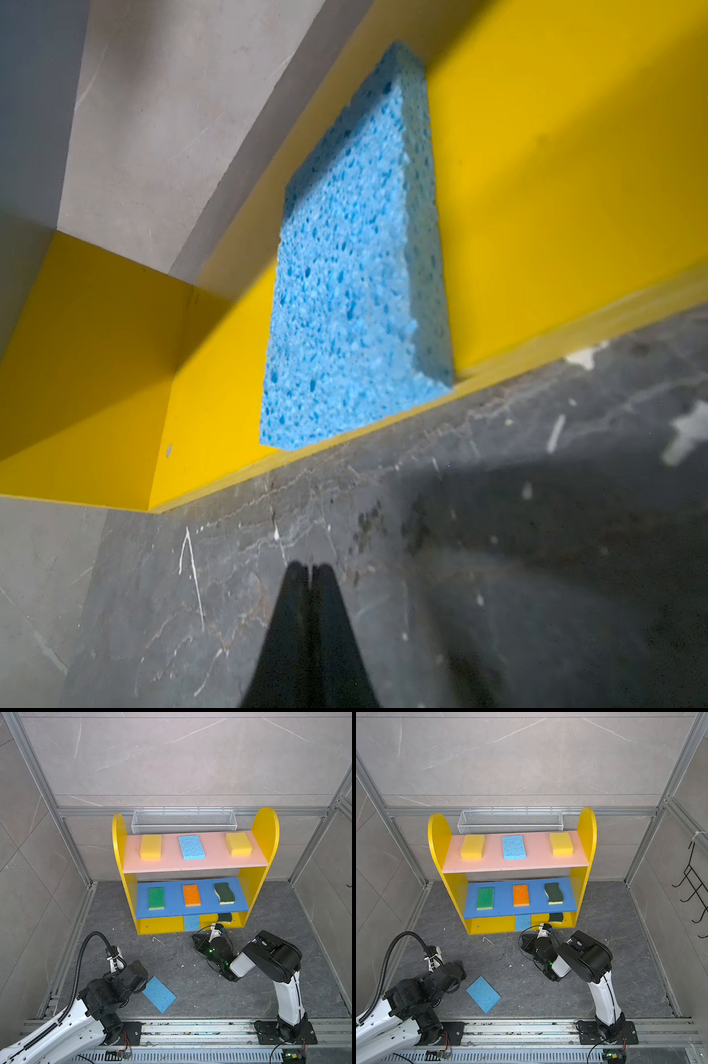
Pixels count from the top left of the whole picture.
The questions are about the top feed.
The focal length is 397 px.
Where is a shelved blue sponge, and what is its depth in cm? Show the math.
Location: (354, 263)
Edge pixels: (354, 429), (386, 51)
Size in pixels = sqrt((386 - 354)^2 + (429 - 51)^2) = 379 px
Physical size ≈ 12.2 cm
Distance from the camera = focal length * physical size / size in pixels = 397 * 12.2 / 379 = 12.8 cm
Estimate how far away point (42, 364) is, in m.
0.292
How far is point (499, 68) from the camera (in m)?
0.110
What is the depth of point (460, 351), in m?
0.097
